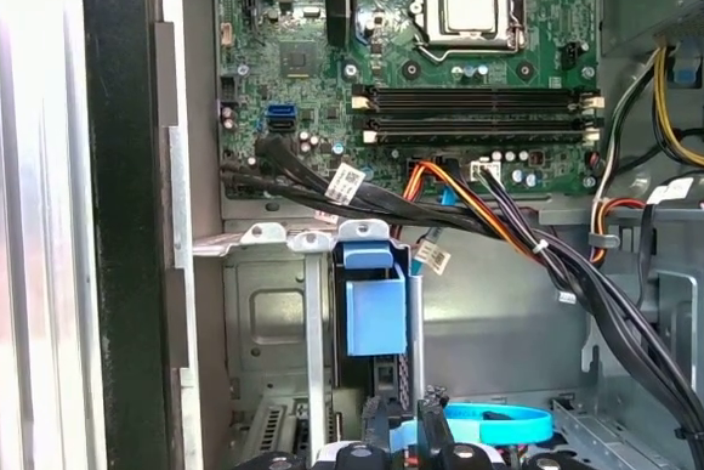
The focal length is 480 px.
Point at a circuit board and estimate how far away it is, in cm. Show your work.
Location: (279, 60)
Edges: (220, 63), (596, 63)
Size in the image = 596 − 220 = 376 px
Physical size ≈ 24.6 cm
Distance = focal length × physical size / size in the image = 480 × 24.6 / 376 = 31.4 cm
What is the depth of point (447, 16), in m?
0.305
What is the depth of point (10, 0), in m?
0.297
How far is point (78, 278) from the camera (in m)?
0.310
